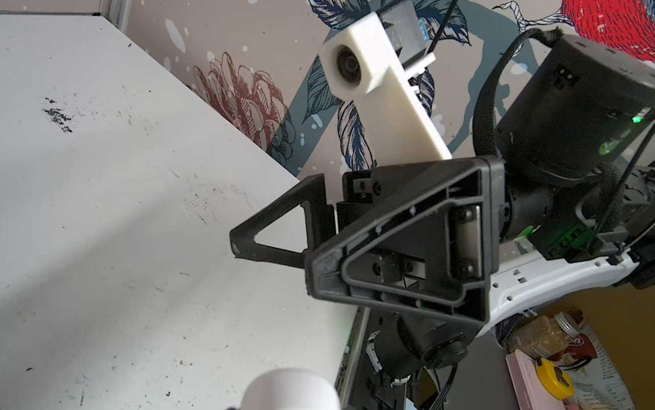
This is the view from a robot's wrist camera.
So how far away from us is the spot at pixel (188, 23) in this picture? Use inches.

26.7 inches

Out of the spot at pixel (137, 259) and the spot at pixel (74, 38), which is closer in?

the spot at pixel (137, 259)

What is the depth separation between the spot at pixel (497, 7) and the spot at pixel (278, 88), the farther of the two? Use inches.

5.6 inches

